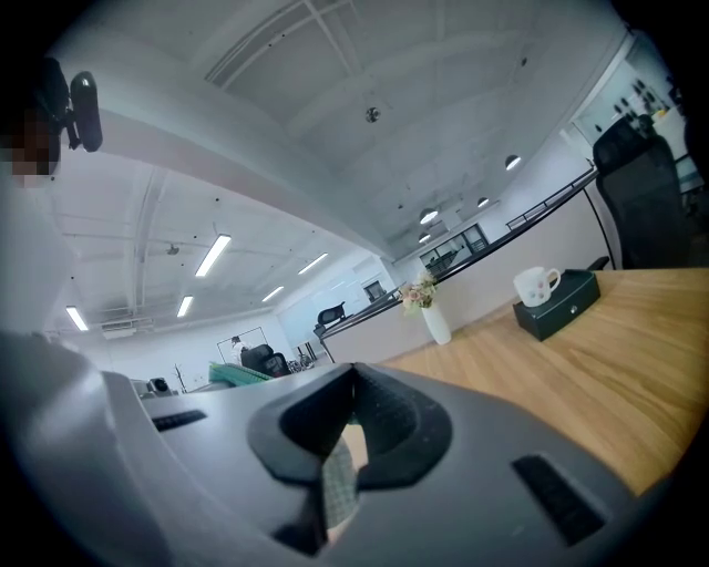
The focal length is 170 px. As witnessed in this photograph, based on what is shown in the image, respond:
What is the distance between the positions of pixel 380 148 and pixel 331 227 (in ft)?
7.384

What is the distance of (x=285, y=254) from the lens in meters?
5.217

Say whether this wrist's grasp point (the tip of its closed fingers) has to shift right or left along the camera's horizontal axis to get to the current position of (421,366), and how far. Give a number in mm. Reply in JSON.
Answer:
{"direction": "right", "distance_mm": 266}

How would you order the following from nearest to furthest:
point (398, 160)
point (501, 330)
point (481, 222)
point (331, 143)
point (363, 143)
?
1. point (501, 330)
2. point (331, 143)
3. point (363, 143)
4. point (398, 160)
5. point (481, 222)

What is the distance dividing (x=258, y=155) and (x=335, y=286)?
4705mm

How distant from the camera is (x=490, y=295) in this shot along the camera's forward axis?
624 mm

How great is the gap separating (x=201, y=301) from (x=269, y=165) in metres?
5.644

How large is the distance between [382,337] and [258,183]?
1320 millimetres

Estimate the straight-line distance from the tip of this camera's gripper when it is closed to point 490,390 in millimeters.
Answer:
406

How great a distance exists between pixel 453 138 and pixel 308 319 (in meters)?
6.814

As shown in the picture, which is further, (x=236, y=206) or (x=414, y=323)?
(x=236, y=206)

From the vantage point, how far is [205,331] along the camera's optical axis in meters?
4.282

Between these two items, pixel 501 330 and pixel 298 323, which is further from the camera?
pixel 298 323

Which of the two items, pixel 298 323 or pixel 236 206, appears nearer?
pixel 236 206

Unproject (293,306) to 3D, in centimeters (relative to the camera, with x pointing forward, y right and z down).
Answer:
(580.2, -218.8, 97.0)

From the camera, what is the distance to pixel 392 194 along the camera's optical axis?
449.8 centimetres

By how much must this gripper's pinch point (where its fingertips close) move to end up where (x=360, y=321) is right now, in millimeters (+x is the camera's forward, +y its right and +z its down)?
(746, 45, 168)

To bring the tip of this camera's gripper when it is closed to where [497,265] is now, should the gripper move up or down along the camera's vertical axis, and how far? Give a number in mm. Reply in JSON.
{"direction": "up", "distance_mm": 117}

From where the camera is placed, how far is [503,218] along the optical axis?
5.040 metres

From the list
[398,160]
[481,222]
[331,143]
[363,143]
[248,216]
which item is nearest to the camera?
[331,143]

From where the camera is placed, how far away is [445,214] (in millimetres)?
5671

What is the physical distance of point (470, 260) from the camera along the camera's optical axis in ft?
2.202

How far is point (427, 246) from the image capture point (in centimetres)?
614.6

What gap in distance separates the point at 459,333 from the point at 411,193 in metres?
5.265

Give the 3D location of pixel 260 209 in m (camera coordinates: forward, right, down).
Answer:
(3.039, -1.909, -1.442)

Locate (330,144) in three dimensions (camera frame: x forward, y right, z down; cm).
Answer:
(238.2, -38.7, -231.8)

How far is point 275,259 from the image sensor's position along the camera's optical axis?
516.1 cm
